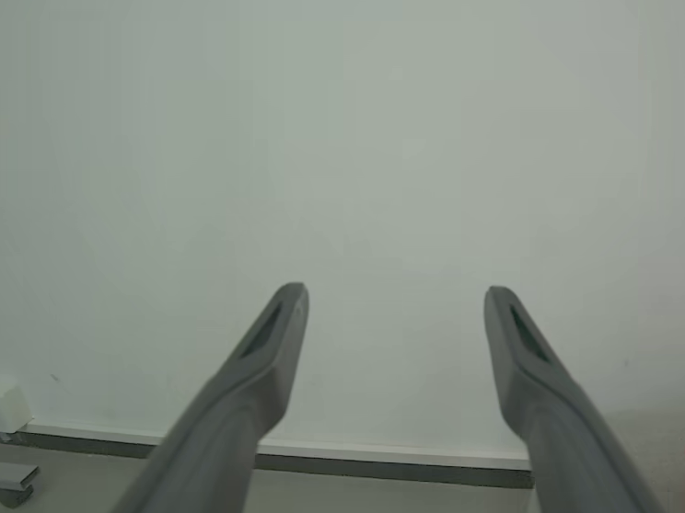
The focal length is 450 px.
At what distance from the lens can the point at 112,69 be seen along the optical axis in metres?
0.677

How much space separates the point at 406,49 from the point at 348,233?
255mm

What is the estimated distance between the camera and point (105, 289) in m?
0.819

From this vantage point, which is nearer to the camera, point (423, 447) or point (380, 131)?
point (380, 131)

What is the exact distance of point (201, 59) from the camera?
0.634 metres

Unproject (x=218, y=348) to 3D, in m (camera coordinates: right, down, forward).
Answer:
(-0.210, 0.158, 0.796)

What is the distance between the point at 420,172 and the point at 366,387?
366 millimetres

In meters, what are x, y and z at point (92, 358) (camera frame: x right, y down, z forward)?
(-0.461, 0.190, 0.886)

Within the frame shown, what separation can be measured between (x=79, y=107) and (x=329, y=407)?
0.606 meters

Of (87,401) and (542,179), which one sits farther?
(87,401)

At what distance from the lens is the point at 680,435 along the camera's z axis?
2.012 ft

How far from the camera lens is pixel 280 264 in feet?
2.323

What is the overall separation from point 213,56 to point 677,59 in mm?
576

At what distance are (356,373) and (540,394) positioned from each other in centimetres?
68.4

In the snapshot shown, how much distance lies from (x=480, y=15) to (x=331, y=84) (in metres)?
0.200

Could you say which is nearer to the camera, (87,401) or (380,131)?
(380,131)

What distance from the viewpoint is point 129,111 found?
0.693 metres

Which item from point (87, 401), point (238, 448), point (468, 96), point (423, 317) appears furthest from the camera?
point (87, 401)

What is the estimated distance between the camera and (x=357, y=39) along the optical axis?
56.8cm

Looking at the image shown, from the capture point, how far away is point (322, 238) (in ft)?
2.208

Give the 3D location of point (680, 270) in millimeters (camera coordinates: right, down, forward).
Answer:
(448, 18, 539)

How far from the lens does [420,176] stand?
0.602 meters

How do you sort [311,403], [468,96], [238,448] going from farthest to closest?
[311,403]
[468,96]
[238,448]
